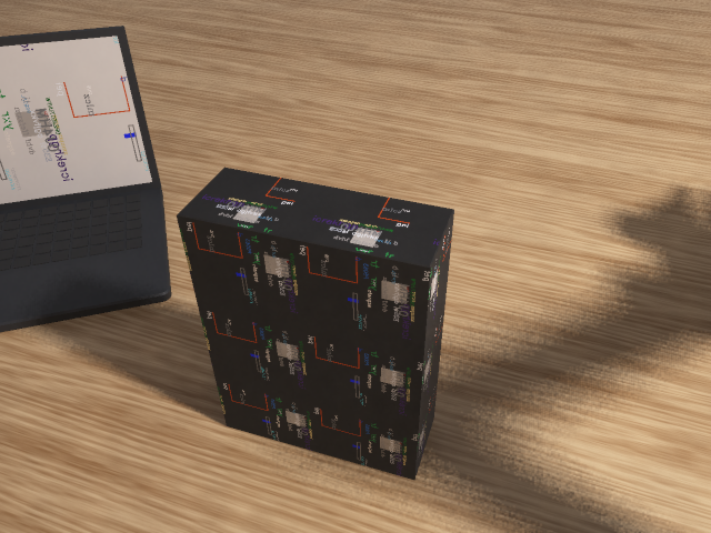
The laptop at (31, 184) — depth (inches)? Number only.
30.2
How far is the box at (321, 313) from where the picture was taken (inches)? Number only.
16.2
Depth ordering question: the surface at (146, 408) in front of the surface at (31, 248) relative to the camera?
yep
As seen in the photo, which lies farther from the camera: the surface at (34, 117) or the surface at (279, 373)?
surface at (34, 117)
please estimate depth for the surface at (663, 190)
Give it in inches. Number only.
31.8
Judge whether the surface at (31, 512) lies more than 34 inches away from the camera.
nope
